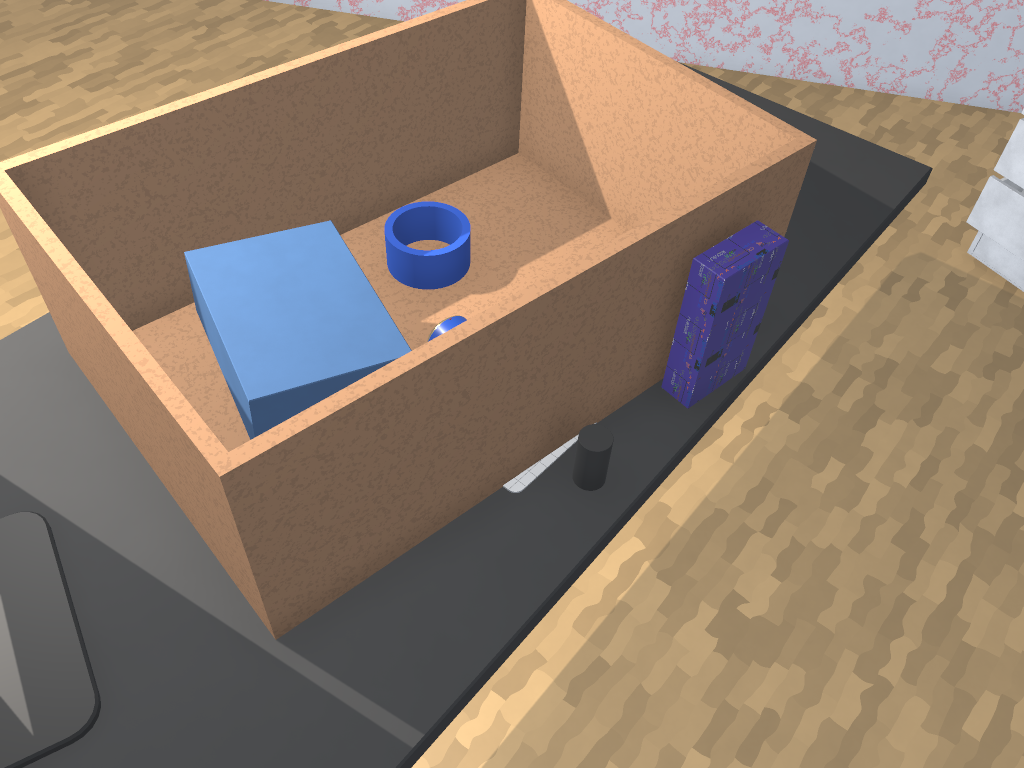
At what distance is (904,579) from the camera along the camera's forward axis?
1.774 m

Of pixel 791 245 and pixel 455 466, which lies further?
pixel 791 245

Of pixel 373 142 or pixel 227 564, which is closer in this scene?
pixel 227 564

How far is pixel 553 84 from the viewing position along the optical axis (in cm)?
104.9

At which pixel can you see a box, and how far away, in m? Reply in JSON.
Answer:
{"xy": [290, 320], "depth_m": 0.769}

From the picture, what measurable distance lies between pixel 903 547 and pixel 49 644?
1.614 meters

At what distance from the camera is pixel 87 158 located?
2.578 ft

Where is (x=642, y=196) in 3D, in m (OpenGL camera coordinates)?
(0.148, 0.212, -1.021)

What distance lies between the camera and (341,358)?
74.3 cm

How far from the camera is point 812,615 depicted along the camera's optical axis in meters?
1.714

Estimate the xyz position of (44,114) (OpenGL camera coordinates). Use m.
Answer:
(-1.410, 0.813, -2.722)

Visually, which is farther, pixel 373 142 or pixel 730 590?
pixel 730 590

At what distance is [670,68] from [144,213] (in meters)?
0.531

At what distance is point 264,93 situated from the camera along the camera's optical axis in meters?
0.864

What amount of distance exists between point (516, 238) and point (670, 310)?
0.279 meters

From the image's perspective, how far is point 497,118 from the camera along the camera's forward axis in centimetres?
110.1

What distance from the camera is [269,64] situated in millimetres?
2965

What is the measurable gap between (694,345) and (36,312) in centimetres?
187.2
